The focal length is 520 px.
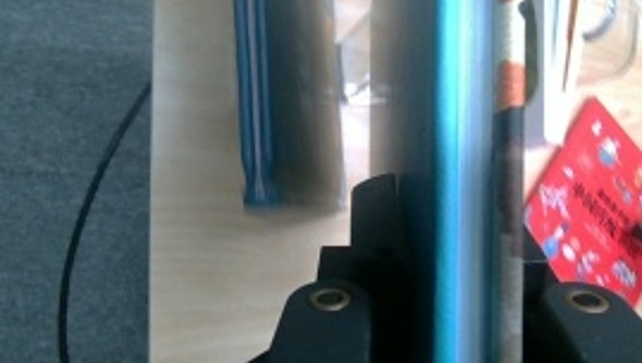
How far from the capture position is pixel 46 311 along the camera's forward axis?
92.9 centimetres

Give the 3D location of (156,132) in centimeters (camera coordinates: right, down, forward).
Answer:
(-11.3, -3.3, 37.6)

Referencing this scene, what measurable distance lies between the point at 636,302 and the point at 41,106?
957mm

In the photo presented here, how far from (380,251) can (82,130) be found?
98.8 cm

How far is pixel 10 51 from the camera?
94.6 cm

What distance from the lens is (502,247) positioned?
61 millimetres

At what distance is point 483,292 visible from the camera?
0.062 metres

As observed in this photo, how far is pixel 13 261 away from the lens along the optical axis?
3.017 ft

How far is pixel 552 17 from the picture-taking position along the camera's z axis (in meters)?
0.324

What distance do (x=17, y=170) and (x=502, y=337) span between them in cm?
102.3

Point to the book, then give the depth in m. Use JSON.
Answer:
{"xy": [459, 165], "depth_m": 0.064}

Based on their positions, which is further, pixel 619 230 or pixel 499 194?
pixel 619 230

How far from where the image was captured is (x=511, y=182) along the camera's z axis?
6.2cm

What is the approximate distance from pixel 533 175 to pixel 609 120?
0.109 m

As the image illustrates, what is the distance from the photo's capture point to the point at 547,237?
1.531 ft

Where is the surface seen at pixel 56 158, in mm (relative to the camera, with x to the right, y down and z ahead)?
(-457, -38, 951)

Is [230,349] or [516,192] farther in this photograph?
[230,349]

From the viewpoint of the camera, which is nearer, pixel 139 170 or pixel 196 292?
pixel 196 292
